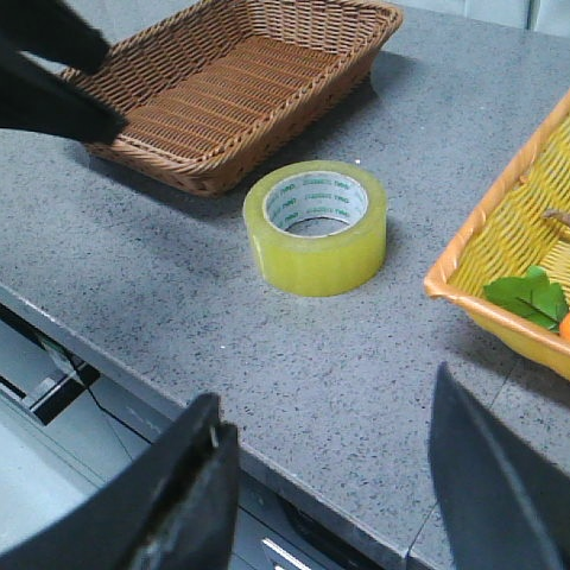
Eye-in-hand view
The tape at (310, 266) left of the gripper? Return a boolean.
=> true
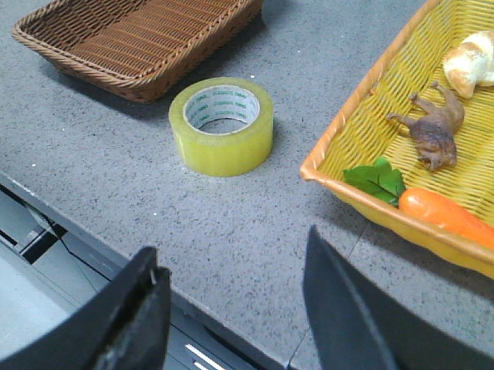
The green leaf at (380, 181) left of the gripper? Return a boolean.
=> false
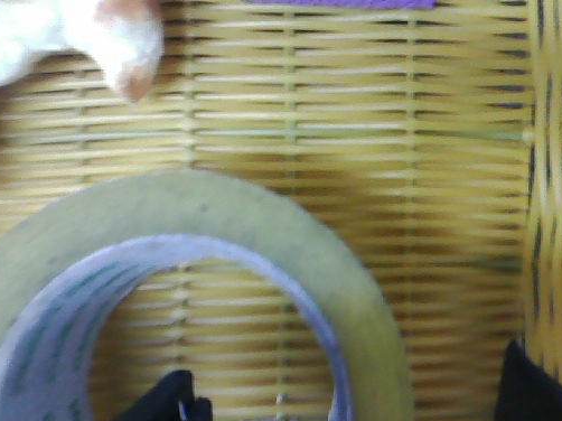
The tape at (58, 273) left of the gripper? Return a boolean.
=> true
